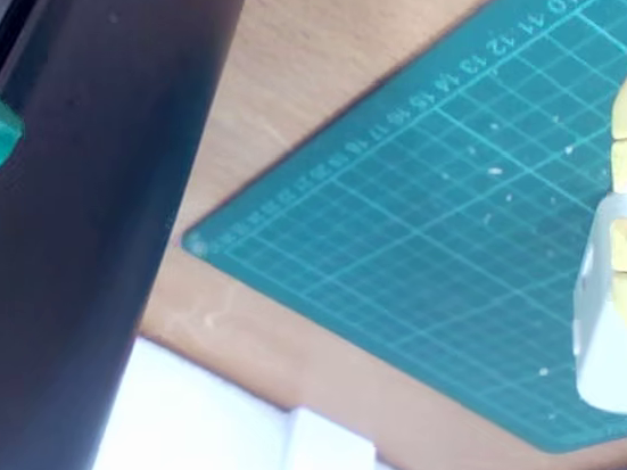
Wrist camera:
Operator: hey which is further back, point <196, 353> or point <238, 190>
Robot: point <196, 353>
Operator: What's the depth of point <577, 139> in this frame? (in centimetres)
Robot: approximately 39.8 cm
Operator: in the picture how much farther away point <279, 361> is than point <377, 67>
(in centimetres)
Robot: approximately 23.2 cm
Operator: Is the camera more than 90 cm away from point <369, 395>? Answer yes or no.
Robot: no
